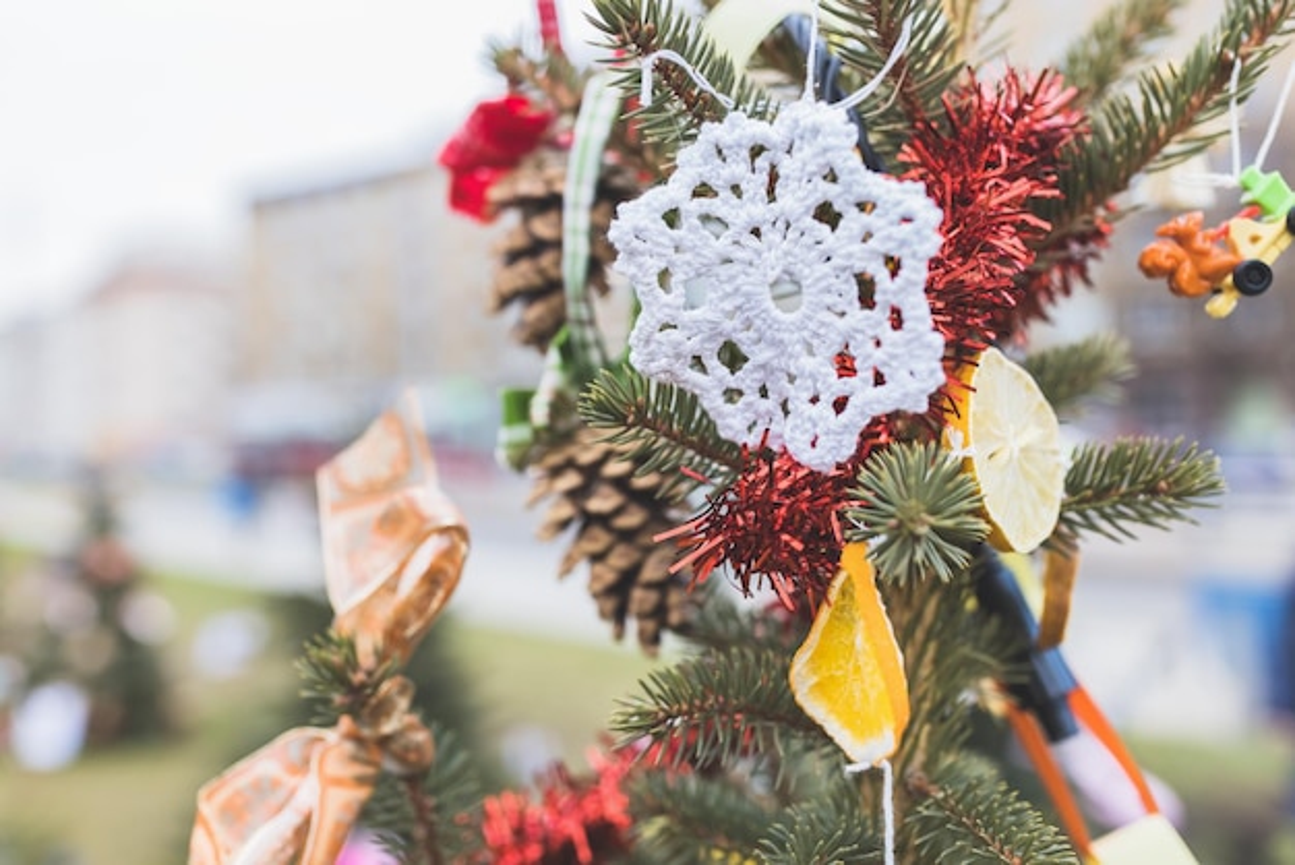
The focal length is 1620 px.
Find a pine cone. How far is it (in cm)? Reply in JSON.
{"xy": [613, 534], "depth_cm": 51.5}
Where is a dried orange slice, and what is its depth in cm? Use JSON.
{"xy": [853, 667], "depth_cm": 42.0}
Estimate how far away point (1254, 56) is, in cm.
45.5
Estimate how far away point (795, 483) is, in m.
0.42
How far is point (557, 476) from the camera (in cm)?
52.7
